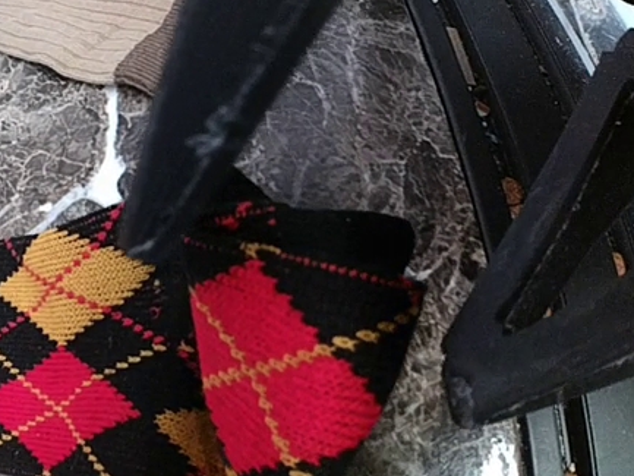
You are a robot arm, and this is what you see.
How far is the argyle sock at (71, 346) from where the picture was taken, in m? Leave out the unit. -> 0.129
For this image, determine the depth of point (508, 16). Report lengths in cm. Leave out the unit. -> 17.2
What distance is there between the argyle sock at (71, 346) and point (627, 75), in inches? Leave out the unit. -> 5.9
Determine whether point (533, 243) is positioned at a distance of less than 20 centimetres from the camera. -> yes
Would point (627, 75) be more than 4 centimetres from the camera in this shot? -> yes
